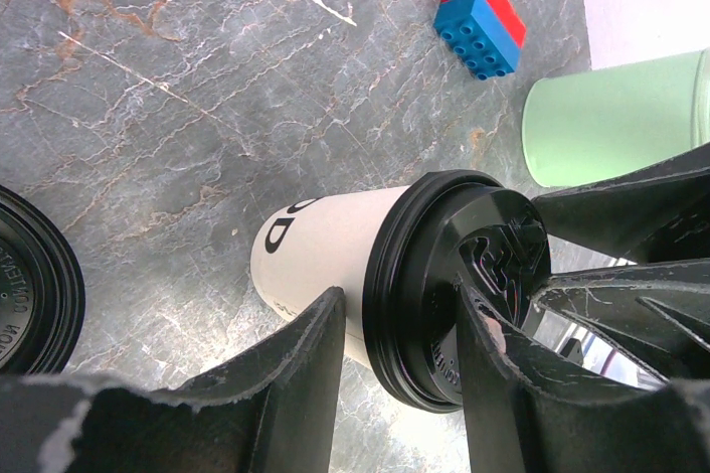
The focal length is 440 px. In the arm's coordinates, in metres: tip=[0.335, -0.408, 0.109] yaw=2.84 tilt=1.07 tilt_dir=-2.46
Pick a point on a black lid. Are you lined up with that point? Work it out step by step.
Black lid: pixel (461, 231)
Where the gripper would land if lowered straight down: (398, 297)
Error right in the image ~ 0.010 m
Error up in the image ~ 0.022 m
Image right, in the arm's axes = (cos(yaw), sin(yaw)) = (cos(2.84), sin(2.84)) = (-0.955, 0.297)
Image up, in the arm's axes = (-sin(yaw), cos(yaw)) = (-0.297, -0.955)
Move = error right * image right + error up * image up = 0.010 * (-0.955, 0.297) + 0.022 * (-0.297, -0.955) = (-0.016, -0.018) m
New position = tip + move = (0.335, -0.408) + (-0.016, -0.018) = (0.319, -0.426) m
Distance to move = sqrt((-0.016)**2 + (-0.018)**2) = 0.024 m
Lined up (within 0.02 m)? 0.024 >= 0.02, so no
